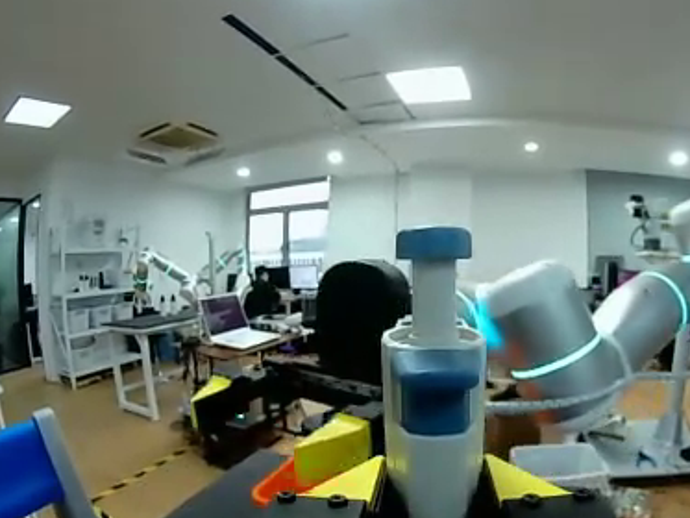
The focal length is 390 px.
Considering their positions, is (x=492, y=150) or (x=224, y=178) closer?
(x=492, y=150)

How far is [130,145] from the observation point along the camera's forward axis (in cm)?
388.5

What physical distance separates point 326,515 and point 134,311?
16.882 feet

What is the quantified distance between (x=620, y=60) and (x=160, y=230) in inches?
215.44

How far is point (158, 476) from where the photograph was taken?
185.8 centimetres

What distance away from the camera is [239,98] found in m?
3.181

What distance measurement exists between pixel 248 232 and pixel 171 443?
14.963 ft

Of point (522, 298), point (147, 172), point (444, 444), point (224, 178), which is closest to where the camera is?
point (444, 444)

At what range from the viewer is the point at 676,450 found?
1411 mm

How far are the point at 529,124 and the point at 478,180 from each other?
5.828ft

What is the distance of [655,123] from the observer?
108.39 inches

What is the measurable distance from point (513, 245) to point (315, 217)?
2948 millimetres

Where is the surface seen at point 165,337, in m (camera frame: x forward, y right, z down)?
(4.491, -2.284, 0.881)

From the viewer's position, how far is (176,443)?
2.326m

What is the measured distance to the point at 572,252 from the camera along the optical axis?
14.961ft

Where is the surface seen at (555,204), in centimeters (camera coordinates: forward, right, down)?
(467.5, 275.7, -80.5)

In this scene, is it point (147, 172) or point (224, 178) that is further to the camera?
point (224, 178)

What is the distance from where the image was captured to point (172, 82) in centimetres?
268.1

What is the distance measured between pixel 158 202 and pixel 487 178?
4554 millimetres

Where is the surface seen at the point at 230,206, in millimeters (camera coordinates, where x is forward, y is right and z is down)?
(6525, -1985, -927)

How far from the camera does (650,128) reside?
283.9cm

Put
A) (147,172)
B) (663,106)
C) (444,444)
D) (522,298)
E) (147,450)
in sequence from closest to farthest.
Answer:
(444,444) < (522,298) < (147,450) < (663,106) < (147,172)

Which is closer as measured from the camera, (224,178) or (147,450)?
(147,450)
